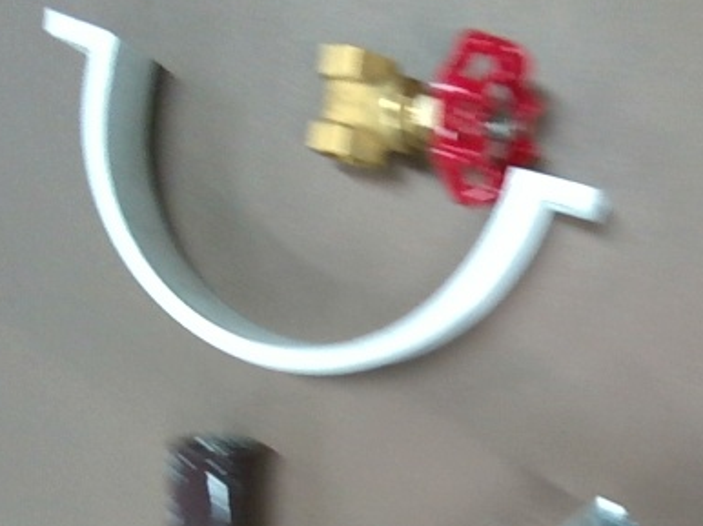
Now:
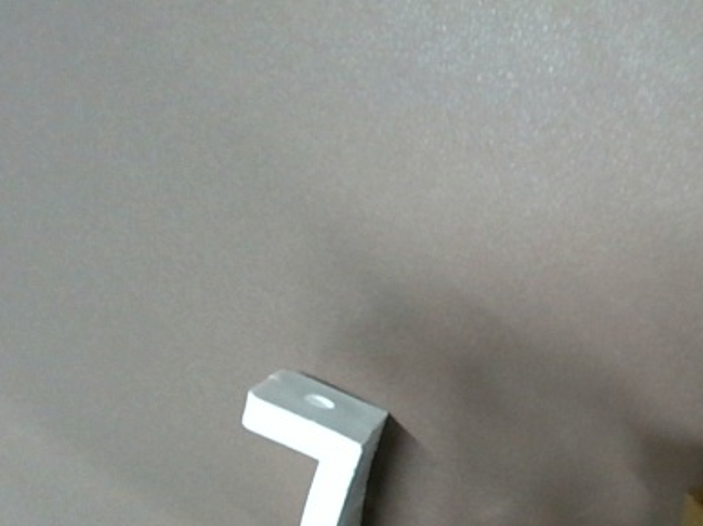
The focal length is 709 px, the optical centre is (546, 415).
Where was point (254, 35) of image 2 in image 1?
out of view
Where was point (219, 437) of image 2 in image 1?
[53, 96]
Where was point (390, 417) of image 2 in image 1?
[157, 64]
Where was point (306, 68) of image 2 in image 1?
out of view
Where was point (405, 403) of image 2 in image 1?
[165, 50]
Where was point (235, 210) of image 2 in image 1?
out of view
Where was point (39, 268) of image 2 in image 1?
out of view
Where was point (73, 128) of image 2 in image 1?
out of view
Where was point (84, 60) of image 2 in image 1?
out of view
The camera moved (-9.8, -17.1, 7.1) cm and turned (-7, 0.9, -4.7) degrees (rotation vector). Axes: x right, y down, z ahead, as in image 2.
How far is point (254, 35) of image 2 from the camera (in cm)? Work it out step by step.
In image 1: out of view, so can't triangulate
Depth ≈ 14.7 cm
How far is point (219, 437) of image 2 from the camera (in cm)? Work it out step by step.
In image 1: (53, 96)
Lens distortion: small
Corrected for the turn = (53, 96) rotated by (7, -0.9, 4.7) degrees = (34, -64)
Parallax in y = -64 − 437 = -501 px
Pixels from centre = -64 − 415 = -479 px
Depth = (focal length × move down − pixels from centre × move ahead) / parallax = (709 × (-17.1) − (-479) × 7.1) / (-501) = (-12123.9 − (-3400.9)) / (-501) = -8723 / (-501) = 17.4 cm
